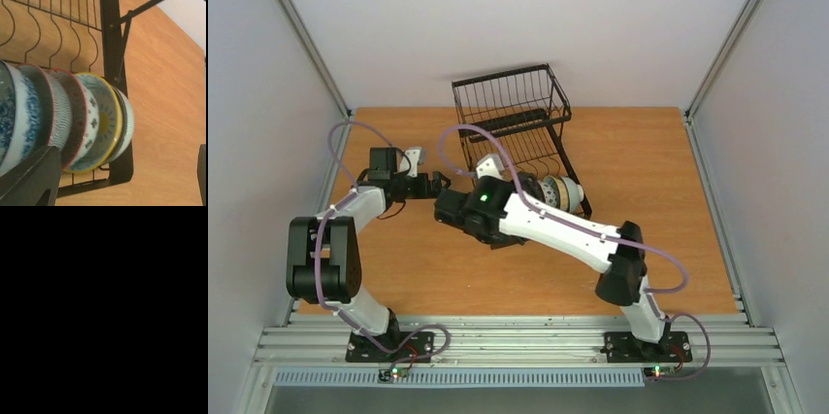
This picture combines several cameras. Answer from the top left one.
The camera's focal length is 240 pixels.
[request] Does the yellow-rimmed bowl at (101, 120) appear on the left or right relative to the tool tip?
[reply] left
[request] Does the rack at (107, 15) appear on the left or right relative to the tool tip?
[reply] left
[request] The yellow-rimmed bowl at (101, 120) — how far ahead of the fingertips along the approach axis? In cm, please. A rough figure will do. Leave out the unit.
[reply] 16
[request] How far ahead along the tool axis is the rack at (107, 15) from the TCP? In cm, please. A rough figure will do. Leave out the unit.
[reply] 36
